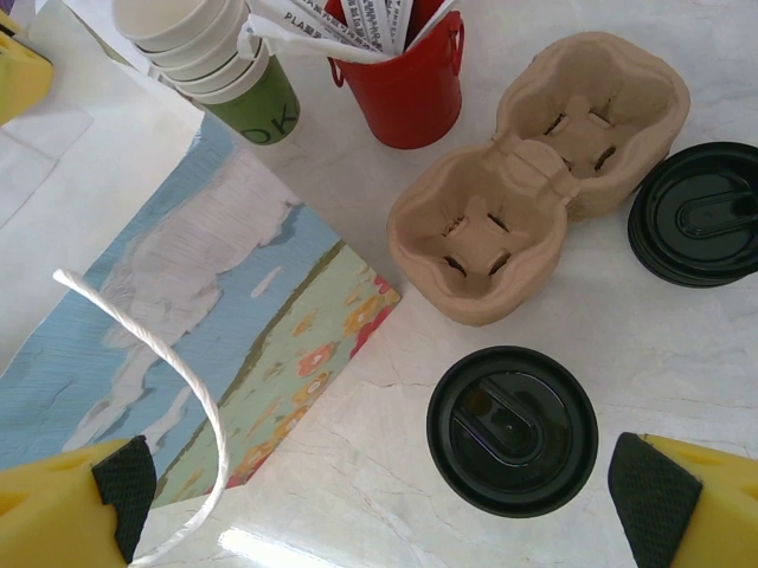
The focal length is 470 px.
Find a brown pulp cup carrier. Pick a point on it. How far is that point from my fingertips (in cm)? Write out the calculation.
Where the fingertips would meet: pixel (380, 460), depth ~ 9.3 cm
Brown pulp cup carrier: pixel (596, 111), depth ~ 34.3 cm
Forward = object depth - fingertip depth = 34.3 - 9.3 = 25.0 cm
Right of the fingertips ~ 16.4 cm
Down from the fingertips ~ -16.4 cm
Distance = sqrt(forward**2 + right**2 + down**2) = sqrt(25.0**2 + 16.4**2 + (-16.4)**2) = 34.1 cm
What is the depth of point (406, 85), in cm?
35.1
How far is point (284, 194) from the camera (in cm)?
20.1
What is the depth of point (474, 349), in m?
0.372
